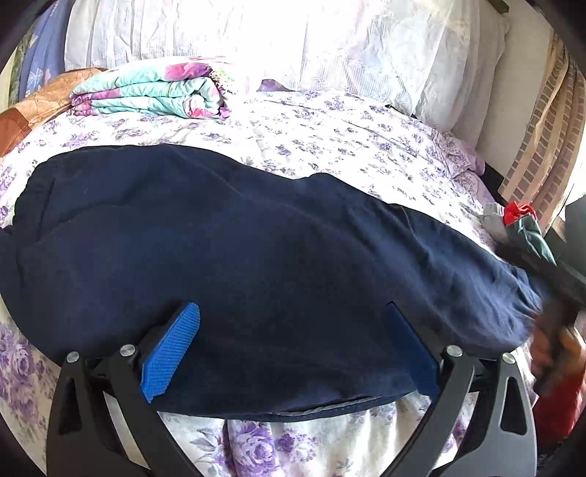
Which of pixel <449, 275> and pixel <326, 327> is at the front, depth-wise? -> Pixel <326, 327>.
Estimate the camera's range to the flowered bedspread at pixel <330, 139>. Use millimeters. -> 494 mm.
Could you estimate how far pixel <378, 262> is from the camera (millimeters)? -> 184 mm.
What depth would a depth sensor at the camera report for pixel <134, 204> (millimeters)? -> 114 mm.
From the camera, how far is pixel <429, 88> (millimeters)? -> 602 mm.
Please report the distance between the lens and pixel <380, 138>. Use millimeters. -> 626 mm.
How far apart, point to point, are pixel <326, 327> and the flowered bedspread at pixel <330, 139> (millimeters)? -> 473 mm.
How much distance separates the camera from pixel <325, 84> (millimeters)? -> 654 mm.
